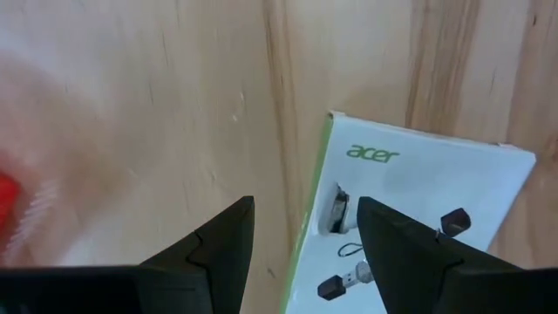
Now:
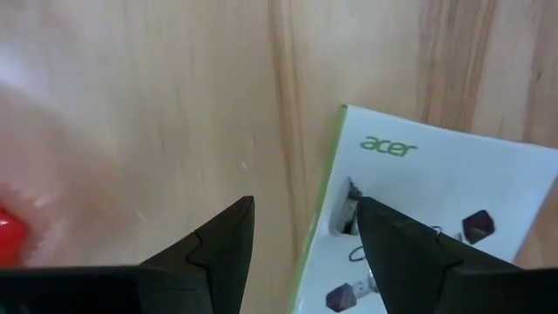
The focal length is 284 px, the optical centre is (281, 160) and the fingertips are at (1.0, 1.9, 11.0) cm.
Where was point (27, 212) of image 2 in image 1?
[19, 171]
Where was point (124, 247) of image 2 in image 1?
[119, 207]
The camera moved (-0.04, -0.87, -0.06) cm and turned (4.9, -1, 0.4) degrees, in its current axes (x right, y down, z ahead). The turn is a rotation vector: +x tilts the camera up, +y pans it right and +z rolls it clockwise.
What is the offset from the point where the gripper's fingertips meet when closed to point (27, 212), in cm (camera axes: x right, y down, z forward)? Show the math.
Same point in image 1: (19, 171)
Lens distortion: small, but the parallax is too slight for a reliable depth
Estimated depth ~ 16.0 cm
Right of the camera ~ -14.5 cm
Down from the camera ~ 3.0 cm
From the fingertips = (right, down, depth) - fingertips = (-14.5, 3.0, 16.0) - (1.0, 1.9, 11.0) = (-15.5, 1.1, 5.0) cm
Would the fingertips close on that exact spot? no
